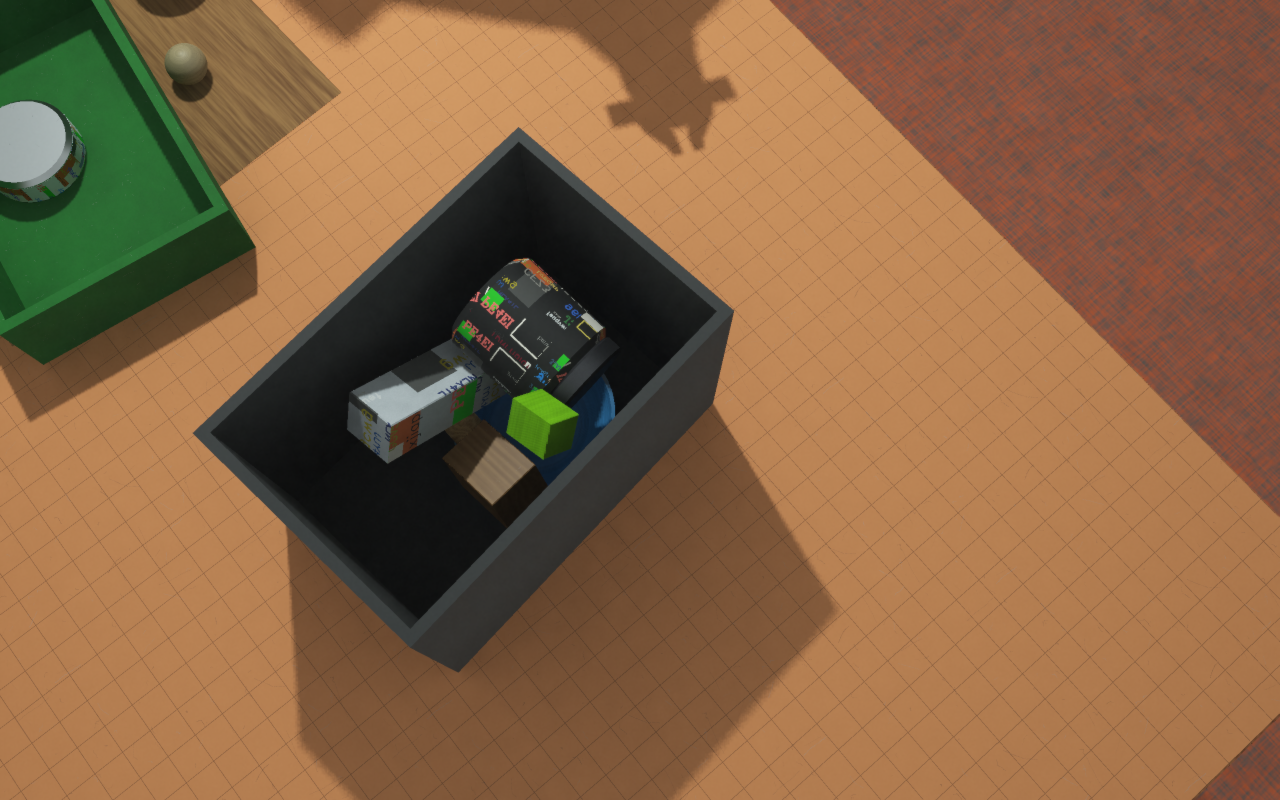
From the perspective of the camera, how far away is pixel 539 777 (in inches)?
37.14

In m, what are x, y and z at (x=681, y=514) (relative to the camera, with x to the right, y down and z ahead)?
(0.034, 0.093, 1.002)

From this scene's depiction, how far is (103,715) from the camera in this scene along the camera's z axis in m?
0.954

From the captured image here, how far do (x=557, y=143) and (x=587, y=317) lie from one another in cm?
27.9

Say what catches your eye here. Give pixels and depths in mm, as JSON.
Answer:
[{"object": "can", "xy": [38, 151], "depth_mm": 1048}, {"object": "jar", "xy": [533, 335], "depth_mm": 853}]

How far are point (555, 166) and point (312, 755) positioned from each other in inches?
19.12

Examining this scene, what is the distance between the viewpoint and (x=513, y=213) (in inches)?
36.77

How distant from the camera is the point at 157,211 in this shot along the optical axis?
107.1 cm

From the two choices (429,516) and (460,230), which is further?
(429,516)

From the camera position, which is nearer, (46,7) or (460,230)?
(460,230)

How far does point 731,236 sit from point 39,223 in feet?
1.969

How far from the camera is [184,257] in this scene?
1.016 meters

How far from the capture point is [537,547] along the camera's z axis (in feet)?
2.809

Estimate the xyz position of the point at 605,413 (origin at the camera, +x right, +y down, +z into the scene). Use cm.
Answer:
(-2.8, 1.1, 99.6)

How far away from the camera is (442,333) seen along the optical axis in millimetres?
992

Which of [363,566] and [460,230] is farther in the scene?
[363,566]

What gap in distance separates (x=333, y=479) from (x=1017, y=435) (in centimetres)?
56.5

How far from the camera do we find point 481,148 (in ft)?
3.588
